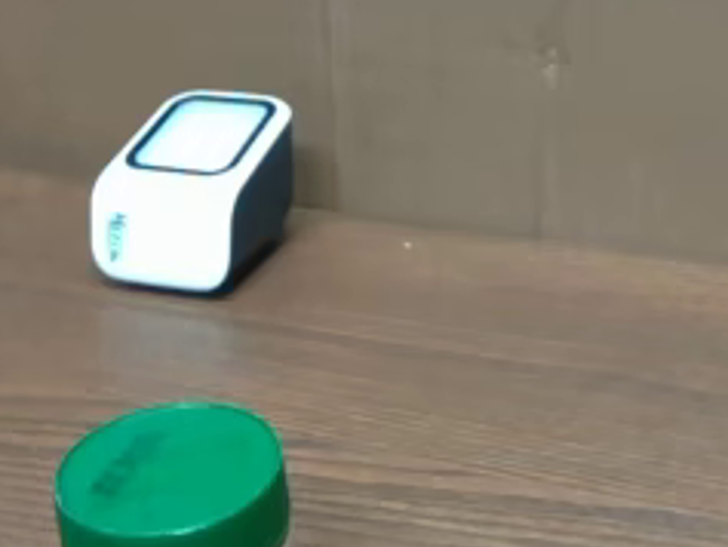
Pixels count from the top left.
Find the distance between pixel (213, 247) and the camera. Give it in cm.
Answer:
58
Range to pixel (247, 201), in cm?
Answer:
59
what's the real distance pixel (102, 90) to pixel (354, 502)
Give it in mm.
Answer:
459
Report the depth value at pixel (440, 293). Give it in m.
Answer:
0.58
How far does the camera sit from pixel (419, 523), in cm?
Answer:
40
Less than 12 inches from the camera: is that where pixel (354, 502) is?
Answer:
no
